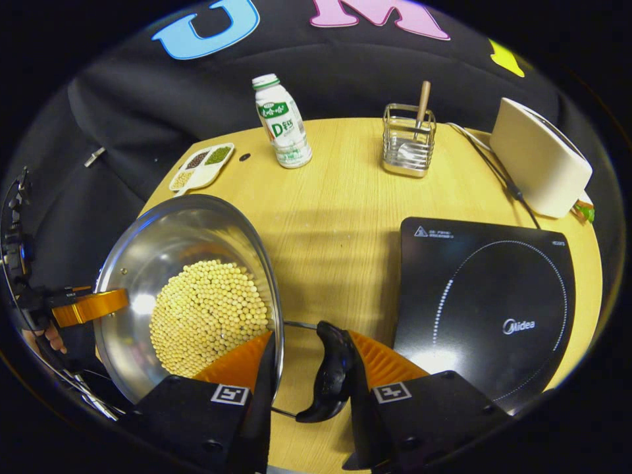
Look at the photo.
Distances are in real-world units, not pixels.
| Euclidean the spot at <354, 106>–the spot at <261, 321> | 25.6 in |
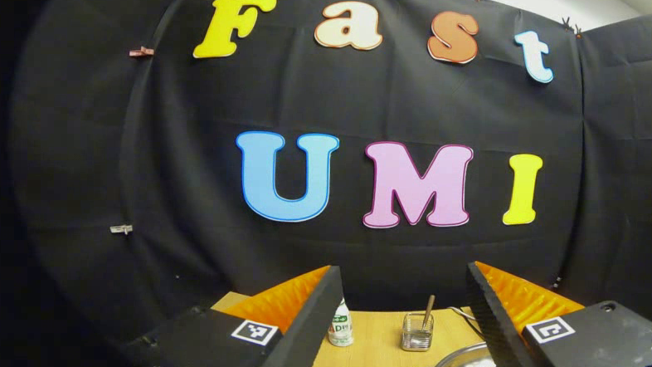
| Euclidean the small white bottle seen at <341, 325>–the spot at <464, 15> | 48.2 in |
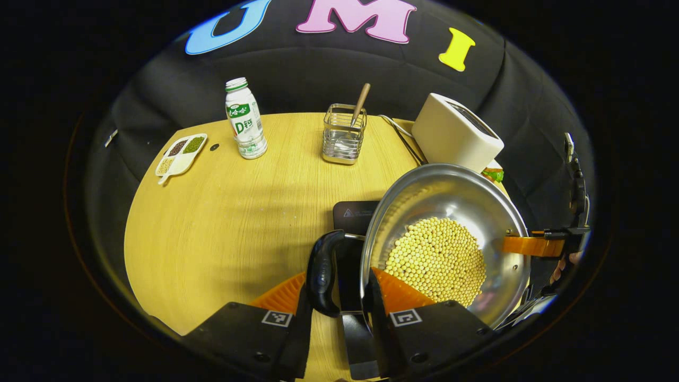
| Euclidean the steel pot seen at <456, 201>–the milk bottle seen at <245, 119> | 15.3 in |
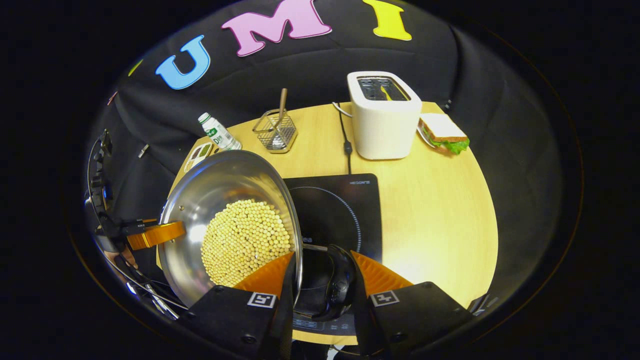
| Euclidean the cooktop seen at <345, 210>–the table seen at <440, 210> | 7.6 in |
